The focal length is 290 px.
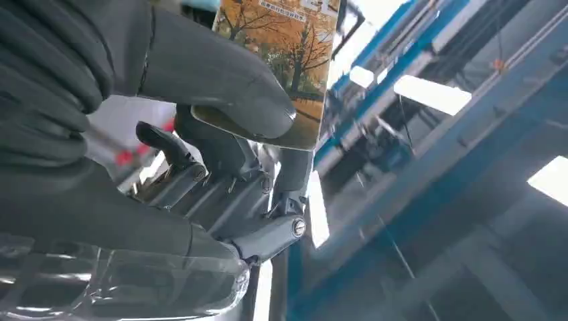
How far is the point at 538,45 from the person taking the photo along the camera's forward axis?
1.952 m

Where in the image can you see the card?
(295, 47)

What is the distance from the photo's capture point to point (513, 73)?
2034 mm

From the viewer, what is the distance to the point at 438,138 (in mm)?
2263

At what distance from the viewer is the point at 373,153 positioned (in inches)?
90.23
